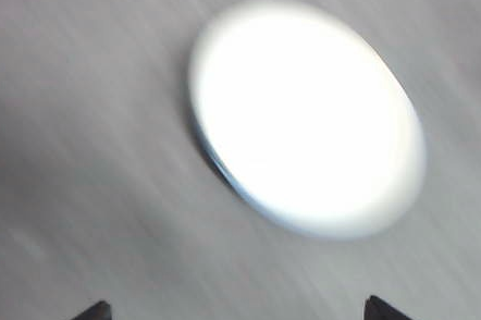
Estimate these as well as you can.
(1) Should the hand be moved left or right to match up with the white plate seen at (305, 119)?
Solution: right
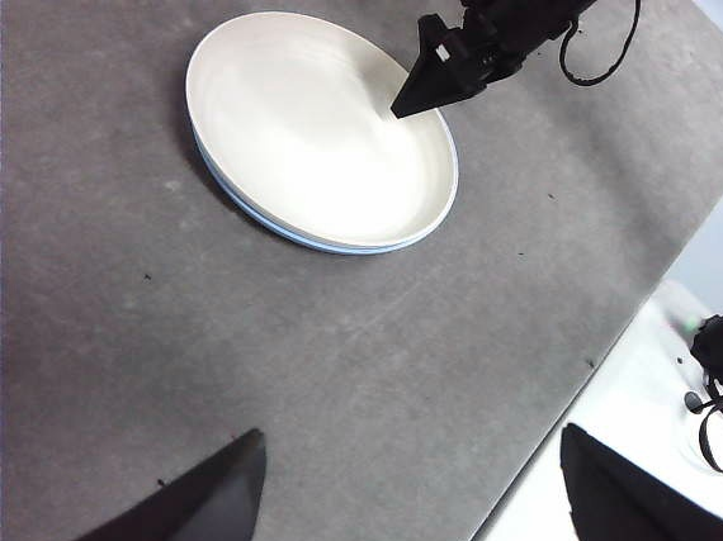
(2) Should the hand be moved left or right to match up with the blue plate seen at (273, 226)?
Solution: left
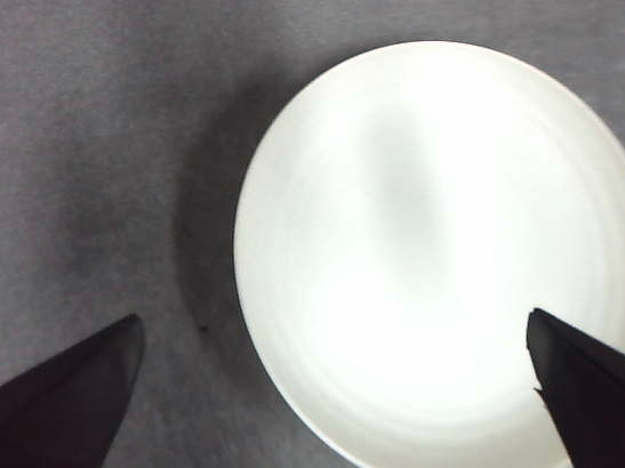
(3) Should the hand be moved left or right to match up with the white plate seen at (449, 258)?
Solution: right
